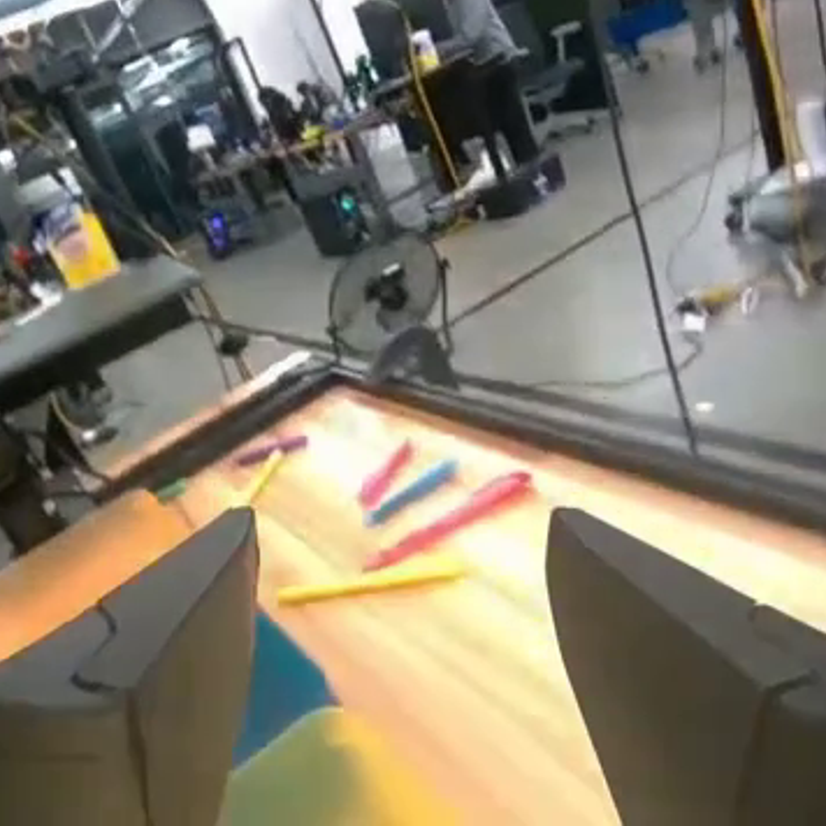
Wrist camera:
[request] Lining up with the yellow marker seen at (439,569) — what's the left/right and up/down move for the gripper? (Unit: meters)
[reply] right by 0.058 m, then down by 0.216 m
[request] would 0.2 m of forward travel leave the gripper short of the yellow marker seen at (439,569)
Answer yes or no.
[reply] yes
